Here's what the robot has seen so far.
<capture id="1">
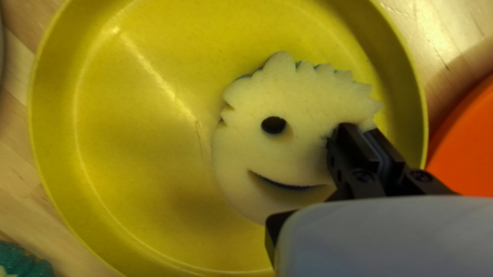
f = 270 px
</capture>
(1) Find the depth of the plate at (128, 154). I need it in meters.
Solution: Roughly 0.198 m
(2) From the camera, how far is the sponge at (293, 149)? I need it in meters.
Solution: Roughly 0.154 m
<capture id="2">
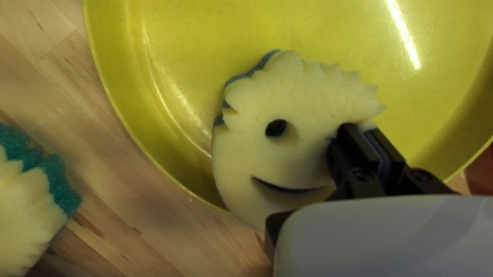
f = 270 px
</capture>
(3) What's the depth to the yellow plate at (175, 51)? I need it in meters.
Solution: Roughly 0.160 m
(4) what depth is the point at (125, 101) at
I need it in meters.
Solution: Roughly 0.152 m
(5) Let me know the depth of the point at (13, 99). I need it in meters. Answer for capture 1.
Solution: Roughly 0.188 m
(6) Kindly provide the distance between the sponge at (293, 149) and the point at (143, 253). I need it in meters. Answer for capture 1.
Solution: Roughly 0.159 m
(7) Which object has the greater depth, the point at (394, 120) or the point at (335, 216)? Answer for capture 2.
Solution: The point at (394, 120)
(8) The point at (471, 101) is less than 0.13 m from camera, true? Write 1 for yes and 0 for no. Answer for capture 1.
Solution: 0
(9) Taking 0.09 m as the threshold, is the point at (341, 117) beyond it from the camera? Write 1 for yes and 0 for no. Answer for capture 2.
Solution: 1
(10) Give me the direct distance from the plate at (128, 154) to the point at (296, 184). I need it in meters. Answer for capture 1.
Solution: Roughly 0.122 m
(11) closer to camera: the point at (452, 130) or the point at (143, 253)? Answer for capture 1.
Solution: The point at (452, 130)
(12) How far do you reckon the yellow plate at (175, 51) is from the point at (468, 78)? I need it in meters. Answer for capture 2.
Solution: Roughly 0.187 m
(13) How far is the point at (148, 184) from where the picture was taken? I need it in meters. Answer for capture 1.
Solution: Roughly 0.206 m
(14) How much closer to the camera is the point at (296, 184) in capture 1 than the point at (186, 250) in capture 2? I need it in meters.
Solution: 0.051 m
